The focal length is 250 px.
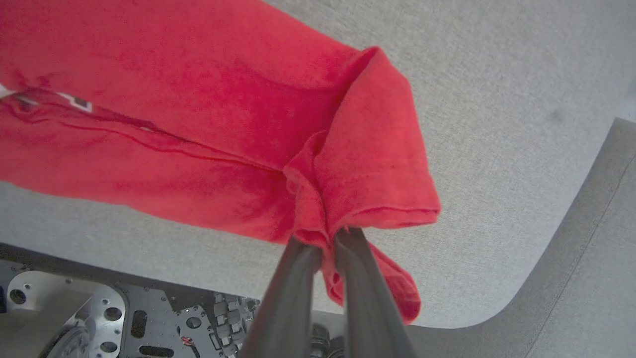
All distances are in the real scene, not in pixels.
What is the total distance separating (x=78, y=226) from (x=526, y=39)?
0.369 m

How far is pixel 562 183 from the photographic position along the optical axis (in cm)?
24.2

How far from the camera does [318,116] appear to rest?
16.1 centimetres

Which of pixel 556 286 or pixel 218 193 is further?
pixel 556 286

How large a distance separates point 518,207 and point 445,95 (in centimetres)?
14.3

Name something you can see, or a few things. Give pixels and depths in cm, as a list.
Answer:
- table (497, 99): 19.7 cm

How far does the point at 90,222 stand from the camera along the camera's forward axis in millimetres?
168

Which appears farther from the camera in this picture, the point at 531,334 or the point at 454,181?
the point at 531,334

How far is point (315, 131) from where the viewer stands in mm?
162

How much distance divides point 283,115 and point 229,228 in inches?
3.47

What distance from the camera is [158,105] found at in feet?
0.468

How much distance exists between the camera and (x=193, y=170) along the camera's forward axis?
158 millimetres

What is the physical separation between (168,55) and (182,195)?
8.4cm

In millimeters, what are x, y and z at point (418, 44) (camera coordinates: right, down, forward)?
(69, -94, 171)

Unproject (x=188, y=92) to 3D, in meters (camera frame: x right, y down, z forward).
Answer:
(-0.077, -0.051, 0.144)

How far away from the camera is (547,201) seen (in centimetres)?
24.3

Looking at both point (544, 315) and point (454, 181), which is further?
point (544, 315)

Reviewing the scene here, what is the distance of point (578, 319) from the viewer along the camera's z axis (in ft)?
1.065
